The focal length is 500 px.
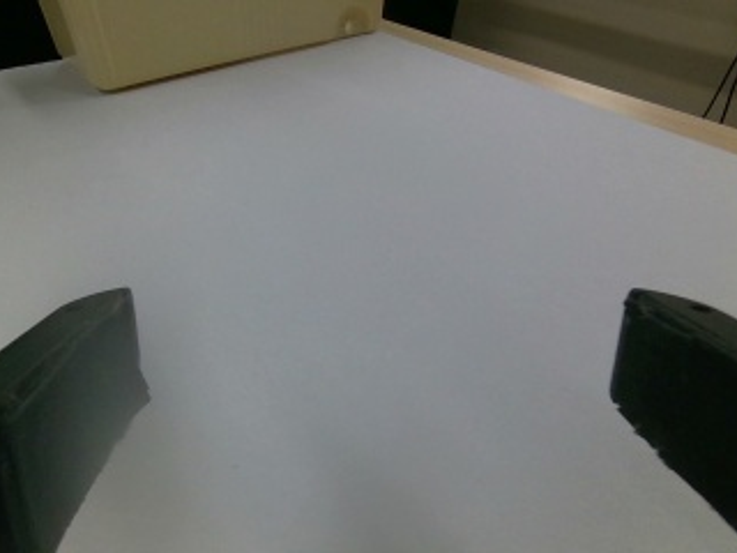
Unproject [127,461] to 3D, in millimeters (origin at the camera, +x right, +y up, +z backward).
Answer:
(-88, -68, -177)

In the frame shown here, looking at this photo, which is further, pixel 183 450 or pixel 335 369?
pixel 335 369

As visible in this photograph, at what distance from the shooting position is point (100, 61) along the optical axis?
406 millimetres

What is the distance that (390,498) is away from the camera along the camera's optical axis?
172mm

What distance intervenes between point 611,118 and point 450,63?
6.54 inches

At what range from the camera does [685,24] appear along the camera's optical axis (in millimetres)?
1197

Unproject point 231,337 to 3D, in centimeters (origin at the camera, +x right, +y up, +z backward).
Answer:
(-6.2, -2.8, -22.4)

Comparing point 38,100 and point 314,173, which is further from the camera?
point 38,100

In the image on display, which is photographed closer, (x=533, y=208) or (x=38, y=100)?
(x=533, y=208)

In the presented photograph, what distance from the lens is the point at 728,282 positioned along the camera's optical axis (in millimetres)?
264

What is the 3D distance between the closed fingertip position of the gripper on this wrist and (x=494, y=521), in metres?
0.10

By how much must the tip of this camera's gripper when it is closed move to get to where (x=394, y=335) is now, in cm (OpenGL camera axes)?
(1.2, -2.0, -11.6)

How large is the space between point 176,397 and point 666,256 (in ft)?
0.84

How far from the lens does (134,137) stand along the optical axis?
370mm

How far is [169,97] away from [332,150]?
0.17 m

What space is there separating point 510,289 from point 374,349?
0.260 feet

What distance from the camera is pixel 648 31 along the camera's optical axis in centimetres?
125.0

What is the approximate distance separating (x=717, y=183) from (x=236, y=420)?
330 mm

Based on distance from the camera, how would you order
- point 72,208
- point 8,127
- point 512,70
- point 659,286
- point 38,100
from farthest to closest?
1. point 512,70
2. point 38,100
3. point 8,127
4. point 72,208
5. point 659,286

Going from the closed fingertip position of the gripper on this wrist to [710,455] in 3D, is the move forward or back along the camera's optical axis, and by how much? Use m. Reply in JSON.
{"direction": "back", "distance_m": 0.034}

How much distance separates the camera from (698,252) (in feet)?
0.92

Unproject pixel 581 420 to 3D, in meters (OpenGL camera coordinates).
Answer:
(0.081, -0.055, -0.199)

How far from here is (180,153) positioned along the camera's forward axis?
0.35 metres

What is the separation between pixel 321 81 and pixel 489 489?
385 mm

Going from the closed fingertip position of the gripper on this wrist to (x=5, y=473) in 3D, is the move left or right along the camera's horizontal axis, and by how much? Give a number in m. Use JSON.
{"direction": "left", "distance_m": 0.043}

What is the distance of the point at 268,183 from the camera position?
323 mm

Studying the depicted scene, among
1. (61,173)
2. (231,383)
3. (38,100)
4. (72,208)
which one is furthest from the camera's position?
(38,100)
